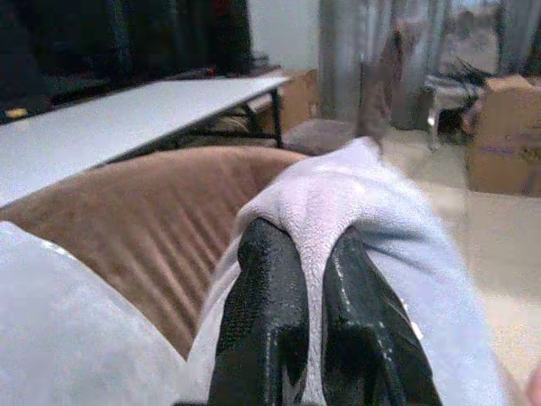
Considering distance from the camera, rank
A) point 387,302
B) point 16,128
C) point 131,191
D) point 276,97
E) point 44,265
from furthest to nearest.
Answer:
1. point 276,97
2. point 16,128
3. point 131,191
4. point 44,265
5. point 387,302

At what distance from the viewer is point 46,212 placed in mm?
506

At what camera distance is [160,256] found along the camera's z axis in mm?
563

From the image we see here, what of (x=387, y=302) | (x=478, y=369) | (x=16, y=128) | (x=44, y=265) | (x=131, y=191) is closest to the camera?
(x=387, y=302)

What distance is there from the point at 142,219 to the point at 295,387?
54.7 centimetres

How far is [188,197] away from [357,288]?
57.4cm

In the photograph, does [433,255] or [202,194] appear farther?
[202,194]

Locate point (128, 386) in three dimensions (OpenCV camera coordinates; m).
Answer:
(-0.122, 0.156, 0.293)

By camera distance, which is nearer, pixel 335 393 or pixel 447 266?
pixel 335 393

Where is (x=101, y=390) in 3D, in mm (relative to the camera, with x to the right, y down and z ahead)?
(-133, 146, 269)

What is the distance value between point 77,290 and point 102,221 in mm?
236

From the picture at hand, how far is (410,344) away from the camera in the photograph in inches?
2.39

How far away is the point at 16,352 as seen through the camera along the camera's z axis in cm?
24.0

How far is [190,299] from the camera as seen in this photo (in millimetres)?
579

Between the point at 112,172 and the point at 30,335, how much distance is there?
0.38 metres

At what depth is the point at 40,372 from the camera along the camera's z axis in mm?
242

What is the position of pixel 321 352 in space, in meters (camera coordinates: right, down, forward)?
(0.009, 0.028, 0.066)

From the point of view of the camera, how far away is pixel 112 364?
11.52 inches

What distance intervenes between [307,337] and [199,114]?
947mm

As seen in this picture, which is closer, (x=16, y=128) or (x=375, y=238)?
(x=375, y=238)

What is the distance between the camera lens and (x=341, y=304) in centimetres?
6.2

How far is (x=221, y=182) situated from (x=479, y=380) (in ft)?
1.91

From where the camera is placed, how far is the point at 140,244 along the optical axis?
551 mm
